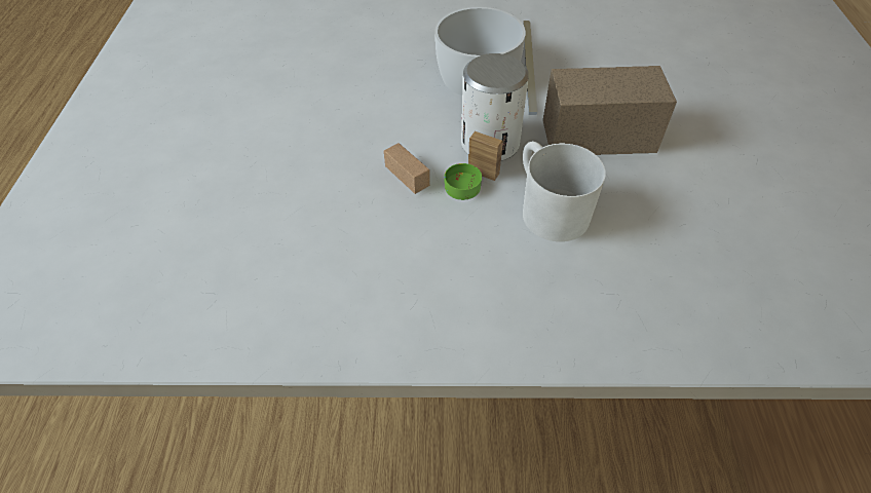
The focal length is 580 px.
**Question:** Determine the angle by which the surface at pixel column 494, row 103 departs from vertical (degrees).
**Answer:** 0 degrees

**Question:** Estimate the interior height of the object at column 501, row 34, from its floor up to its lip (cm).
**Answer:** 6.5 cm

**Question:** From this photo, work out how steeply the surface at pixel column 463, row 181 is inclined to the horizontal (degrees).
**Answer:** 0 degrees

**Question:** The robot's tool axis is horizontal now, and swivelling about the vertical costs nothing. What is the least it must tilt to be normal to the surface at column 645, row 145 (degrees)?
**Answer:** 0 degrees

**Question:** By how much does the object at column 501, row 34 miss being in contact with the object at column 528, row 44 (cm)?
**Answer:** 1.6 cm

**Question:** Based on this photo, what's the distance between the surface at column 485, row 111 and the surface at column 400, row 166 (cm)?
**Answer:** 11.7 cm

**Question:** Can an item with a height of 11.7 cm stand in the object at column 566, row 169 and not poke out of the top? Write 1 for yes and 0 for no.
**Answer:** 0

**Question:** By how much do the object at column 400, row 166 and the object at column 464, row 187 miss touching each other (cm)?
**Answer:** 1.7 cm

